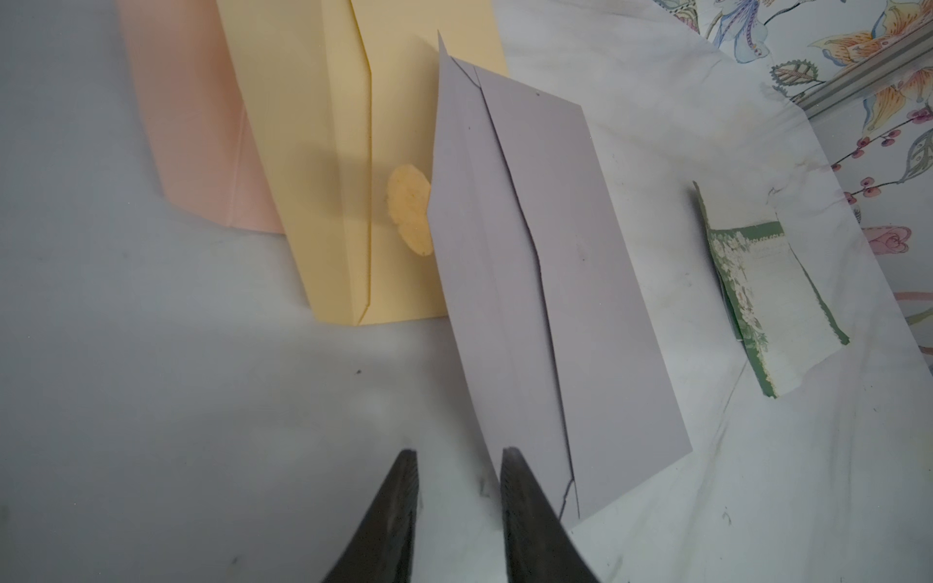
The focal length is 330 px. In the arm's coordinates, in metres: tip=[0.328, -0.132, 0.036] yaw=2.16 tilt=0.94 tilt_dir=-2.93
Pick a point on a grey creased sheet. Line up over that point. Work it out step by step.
Grey creased sheet: pixel (571, 393)
Where the gripper would land: (428, 460)
Gap right in the image: about 0.067 m
Gap up in the image: about 0.023 m
Image right, in the arm's axes = (cos(yaw), sin(yaw)) = (cos(2.16), sin(2.16)) = (-0.556, 0.831)
Image up, in the arm's axes = (-sin(yaw), cos(yaw)) = (-0.831, -0.556)
Move = gap right * image right + gap up * image up = 0.067 * (-0.556, 0.831) + 0.023 * (-0.831, -0.556) = (-0.056, 0.043) m
Target = tip + move = (0.328, -0.132) + (-0.056, 0.043) = (0.272, -0.089) m
Distance to move = sqrt((-0.056)^2 + 0.043^2) = 0.071 m
Lined up already (within 0.02 m)? 0.071 >= 0.02, so no
